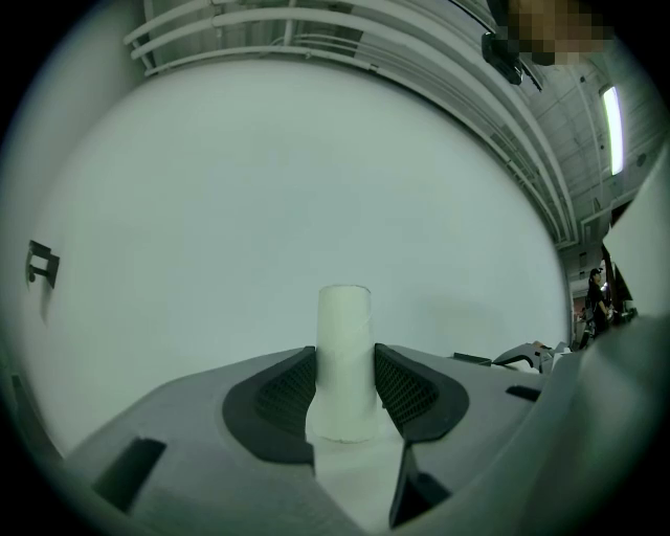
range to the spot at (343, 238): 0.263 metres
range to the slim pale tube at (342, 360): 0.100 metres
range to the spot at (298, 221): 0.250 metres
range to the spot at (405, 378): 0.070 metres
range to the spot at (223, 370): 0.061 metres
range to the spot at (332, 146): 0.309 metres
